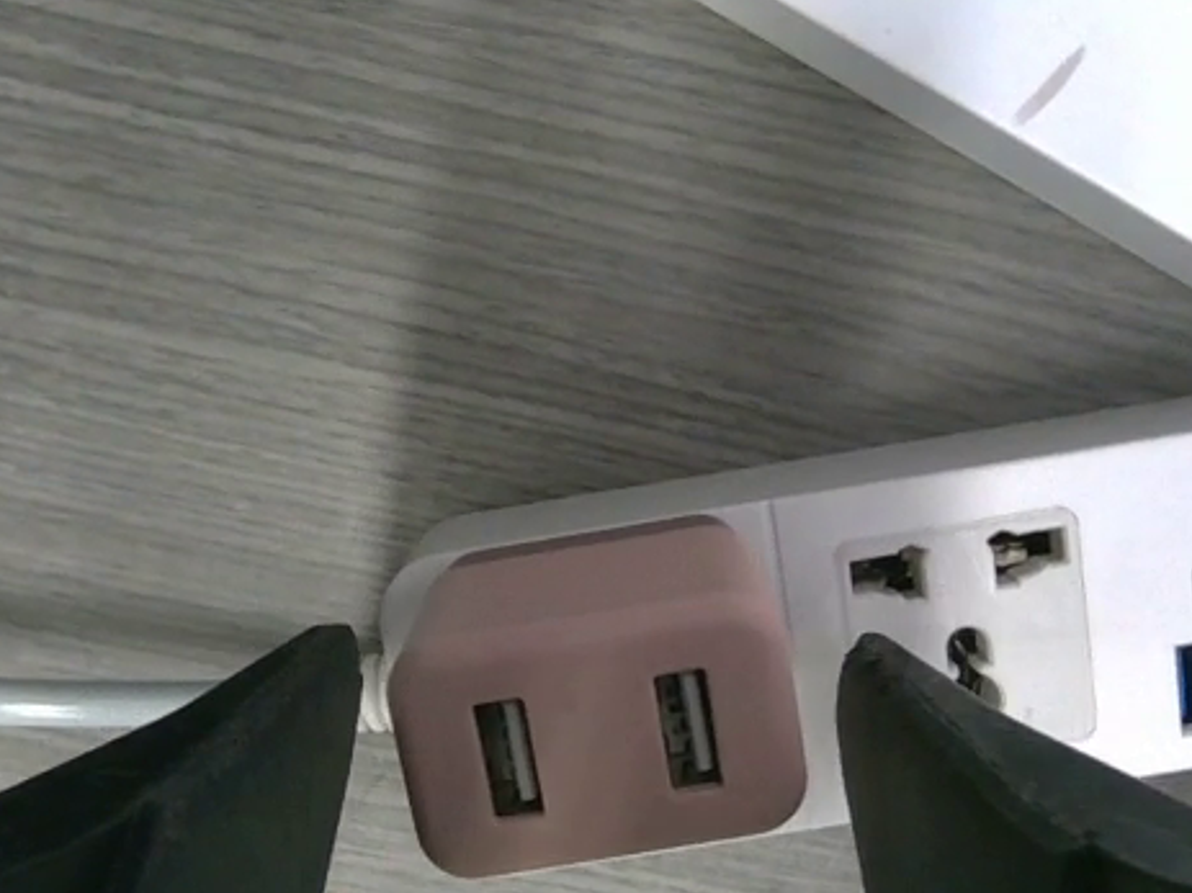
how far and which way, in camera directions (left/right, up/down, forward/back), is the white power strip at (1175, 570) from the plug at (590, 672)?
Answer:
83 mm to the right, 8 mm up, 47 mm forward
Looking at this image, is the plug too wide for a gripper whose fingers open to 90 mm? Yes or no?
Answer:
no
